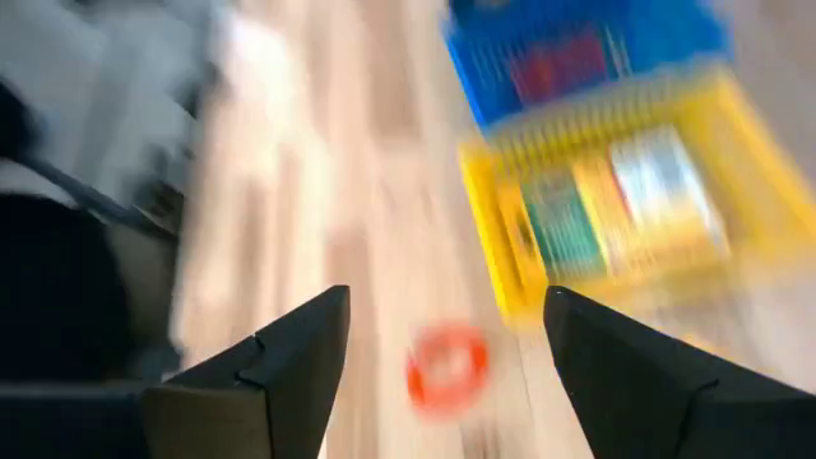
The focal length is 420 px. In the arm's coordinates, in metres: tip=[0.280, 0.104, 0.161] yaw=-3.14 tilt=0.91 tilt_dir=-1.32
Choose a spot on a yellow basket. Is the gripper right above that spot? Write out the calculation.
Yellow basket: pixel (757, 190)
Spot straight below the gripper: (510, 392)
Gap right in the image ≈ 0.143 m
Gap up in the image ≈ 0.088 m
Image right, in the arm's axes = (cos(yaw), sin(yaw)) = (cos(-3.14), sin(-3.14)) = (-1.000, -0.002)
Image up, in the arm's axes = (-sin(yaw), cos(yaw)) = (0.002, -1.000)
Move = gap right * image right + gap up * image up = 0.143 * (-1.000, -0.002) + 0.088 * (0.002, -1.000) = (-0.143, -0.088) m
Target = tip + move = (0.280, 0.104) + (-0.143, -0.088) = (0.137, 0.016) m
Distance to move = sqrt((-0.143)^2 + (-0.088)^2) = 0.168 m
Lined up (within 0.02 m)? 0.168 >= 0.02, so no
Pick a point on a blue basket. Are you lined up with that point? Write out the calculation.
Blue basket: pixel (537, 49)
Spot straight below the gripper: (510, 392)
Gap right in the image ≈ 0.053 m
Gap up in the image ≈ 0.255 m
Image right, in the arm's axes = (cos(yaw), sin(yaw)) = (cos(-3.14), sin(-3.14)) = (-1.000, -0.002)
Image up, in the arm's axes = (-sin(yaw), cos(yaw)) = (0.002, -1.000)
Move = gap right * image right + gap up * image up = 0.053 * (-1.000, -0.002) + 0.255 * (0.002, -1.000) = (-0.052, -0.255) m
Target = tip + move = (0.280, 0.104) + (-0.052, -0.255) = (0.228, -0.151) m
Distance to move = sqrt((-0.052)^2 + (-0.255)^2) = 0.260 m
Lined up (within 0.02 m)? 0.260 >= 0.02, so no
